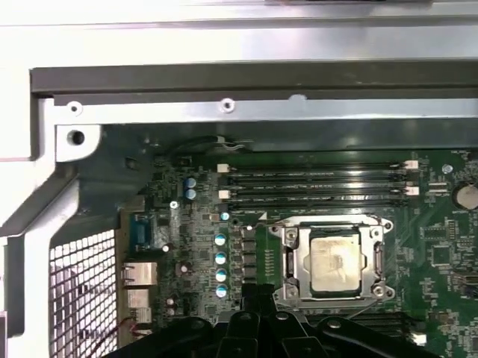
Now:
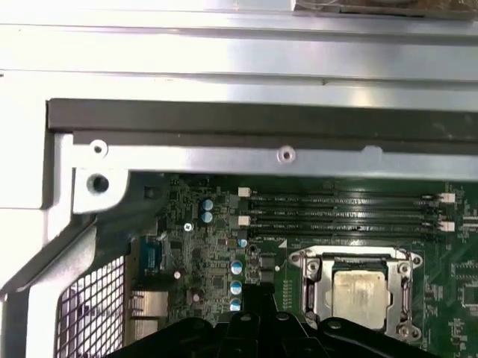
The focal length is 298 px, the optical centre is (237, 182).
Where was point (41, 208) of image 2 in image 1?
[30, 159]
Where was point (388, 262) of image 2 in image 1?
[361, 228]
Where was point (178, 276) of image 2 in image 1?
[166, 249]
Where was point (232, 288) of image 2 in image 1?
[217, 258]
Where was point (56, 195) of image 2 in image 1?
[42, 148]
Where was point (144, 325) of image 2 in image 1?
[136, 294]
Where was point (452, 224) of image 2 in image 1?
[417, 188]
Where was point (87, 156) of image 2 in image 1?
[65, 114]
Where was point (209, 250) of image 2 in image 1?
[195, 226]
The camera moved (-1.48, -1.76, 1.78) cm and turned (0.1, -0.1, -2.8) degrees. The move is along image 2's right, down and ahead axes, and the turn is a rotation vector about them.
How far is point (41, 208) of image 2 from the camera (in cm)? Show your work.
Match in image 1: (30, 159)
Lens distortion: small
With the camera's turn undone = (30, 159) rotated by (-0.1, 0.1, 2.8) degrees = (32, 149)
Disparity in y = 149 - 208 = -59 px
Pixels from centre = 149 - 182 = -33 px
Depth = (focal length * move down - pixels from centre * move ahead) / disparity = (298 * (-1.76) - (-33) * 1.78) / (-59) = (-524.48 - (-58.74)) / (-59) = -465.74 / (-59) = 7.9 cm
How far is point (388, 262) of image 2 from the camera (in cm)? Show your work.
Match in image 1: (361, 228)
Lens distortion: small
With the camera's turn undone = (361, 228) rotated by (-0.1, 0.1, 2.8) degrees = (359, 235)
Disparity in x = 359 - 388 = -29 px
Pixels from centre = 359 - 237 = 122 px
Depth = (focal length * move right - pixels from centre * move ahead) / disparity = (298 * (-1.48) - 122 * 1.78) / (-29) = (-441.04 - 217.16) / (-29) = -658.2 / (-29) = 22.7 cm
